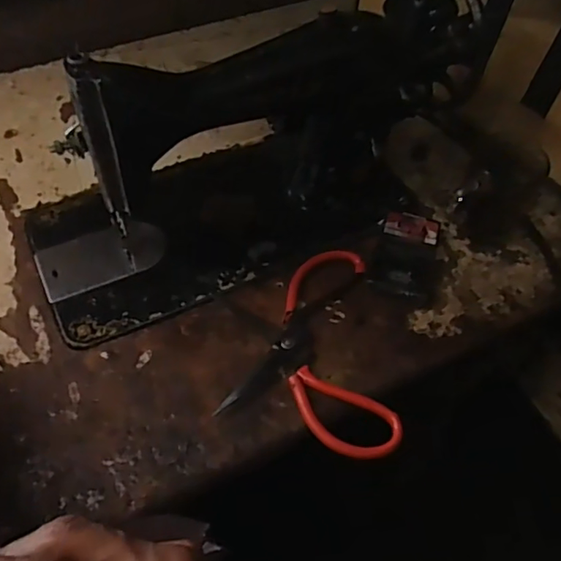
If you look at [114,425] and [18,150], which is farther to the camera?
[18,150]

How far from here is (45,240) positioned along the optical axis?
0.537m

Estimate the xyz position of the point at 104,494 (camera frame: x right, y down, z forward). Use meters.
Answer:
(-0.126, 0.154, 0.407)

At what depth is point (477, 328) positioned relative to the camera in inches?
19.55

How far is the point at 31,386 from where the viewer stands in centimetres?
45.5

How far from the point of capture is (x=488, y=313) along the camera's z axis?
504 millimetres

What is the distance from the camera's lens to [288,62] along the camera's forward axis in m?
0.438

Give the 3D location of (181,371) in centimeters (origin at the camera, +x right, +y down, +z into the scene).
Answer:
(-8.3, 7.6, 46.8)

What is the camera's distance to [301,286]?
51.3 centimetres

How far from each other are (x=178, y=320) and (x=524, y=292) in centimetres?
32.4

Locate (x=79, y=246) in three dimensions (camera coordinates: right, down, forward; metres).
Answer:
(-0.191, -0.033, 0.533)

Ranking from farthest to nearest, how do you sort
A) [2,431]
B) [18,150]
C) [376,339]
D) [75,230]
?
[18,150] > [75,230] > [376,339] > [2,431]

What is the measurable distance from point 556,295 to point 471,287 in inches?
3.61

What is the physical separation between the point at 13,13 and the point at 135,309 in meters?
0.516

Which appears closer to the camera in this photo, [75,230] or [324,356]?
[324,356]

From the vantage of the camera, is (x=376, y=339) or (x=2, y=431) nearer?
(x=2, y=431)

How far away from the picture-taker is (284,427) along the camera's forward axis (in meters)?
0.439

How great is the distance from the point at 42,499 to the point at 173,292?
7.64 inches

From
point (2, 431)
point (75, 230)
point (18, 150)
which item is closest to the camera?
point (2, 431)

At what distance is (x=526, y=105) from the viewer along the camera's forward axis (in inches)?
21.94

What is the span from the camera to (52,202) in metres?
0.572

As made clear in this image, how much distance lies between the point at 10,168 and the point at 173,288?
0.800 feet

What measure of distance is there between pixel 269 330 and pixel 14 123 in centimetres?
40.1
